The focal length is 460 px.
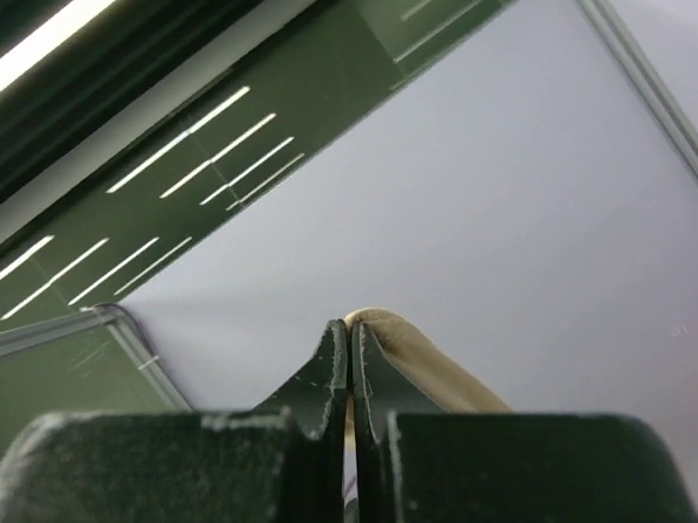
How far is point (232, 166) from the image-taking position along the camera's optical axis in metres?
1.649

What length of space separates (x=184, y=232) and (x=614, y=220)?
1429mm

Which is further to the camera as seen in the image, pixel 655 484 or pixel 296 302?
pixel 296 302

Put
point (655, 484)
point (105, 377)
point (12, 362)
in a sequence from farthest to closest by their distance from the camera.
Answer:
point (105, 377) > point (12, 362) > point (655, 484)

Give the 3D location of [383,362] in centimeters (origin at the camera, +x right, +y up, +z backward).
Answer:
(0.8, -2.3, -10.4)

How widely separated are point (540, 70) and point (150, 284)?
0.813 metres

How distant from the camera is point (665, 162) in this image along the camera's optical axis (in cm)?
80.9

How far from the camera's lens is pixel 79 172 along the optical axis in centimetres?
171.1

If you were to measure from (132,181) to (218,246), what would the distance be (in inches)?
42.03

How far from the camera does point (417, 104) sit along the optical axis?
818 mm

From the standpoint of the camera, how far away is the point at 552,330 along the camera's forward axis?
0.842 meters

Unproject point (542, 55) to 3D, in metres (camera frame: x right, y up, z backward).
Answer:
(0.341, 0.363, -0.802)

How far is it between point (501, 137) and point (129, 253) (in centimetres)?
146.7

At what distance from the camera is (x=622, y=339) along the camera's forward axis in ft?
2.738

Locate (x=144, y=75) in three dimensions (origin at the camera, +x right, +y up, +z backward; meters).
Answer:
(-0.688, 0.626, -1.551)

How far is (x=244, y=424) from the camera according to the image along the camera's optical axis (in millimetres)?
34

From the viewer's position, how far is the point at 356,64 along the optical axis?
157.5cm

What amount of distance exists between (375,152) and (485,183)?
20.7 centimetres

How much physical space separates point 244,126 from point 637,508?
171.7 centimetres

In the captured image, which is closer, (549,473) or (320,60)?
(549,473)

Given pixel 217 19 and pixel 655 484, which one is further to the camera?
pixel 217 19

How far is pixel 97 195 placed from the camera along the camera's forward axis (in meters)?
1.742

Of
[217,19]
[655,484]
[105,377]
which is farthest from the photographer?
[217,19]
